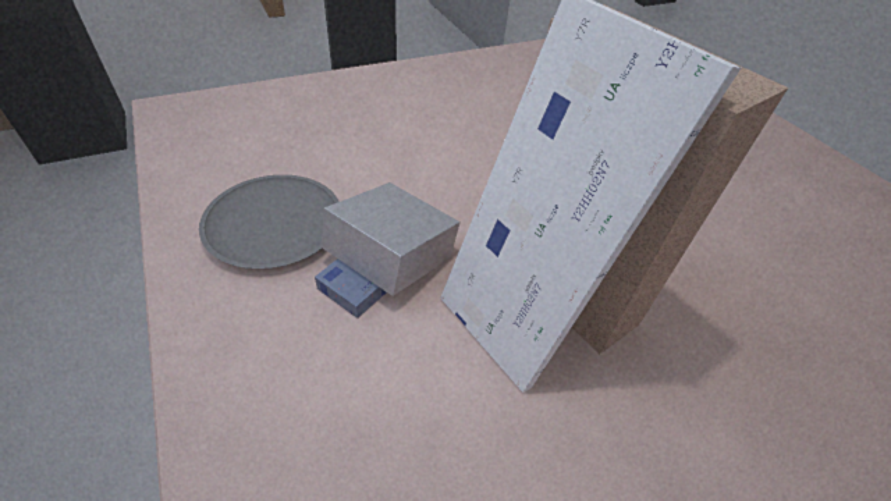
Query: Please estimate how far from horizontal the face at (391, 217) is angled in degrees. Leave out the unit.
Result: 15
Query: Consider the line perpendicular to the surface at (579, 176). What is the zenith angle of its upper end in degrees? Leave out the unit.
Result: 73
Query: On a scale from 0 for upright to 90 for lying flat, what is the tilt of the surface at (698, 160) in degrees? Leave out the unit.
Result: 0
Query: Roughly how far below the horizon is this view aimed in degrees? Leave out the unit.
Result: 47
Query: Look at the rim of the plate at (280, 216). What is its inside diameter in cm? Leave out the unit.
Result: 12.7
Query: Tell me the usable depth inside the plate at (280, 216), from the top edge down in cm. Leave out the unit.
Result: 0.9
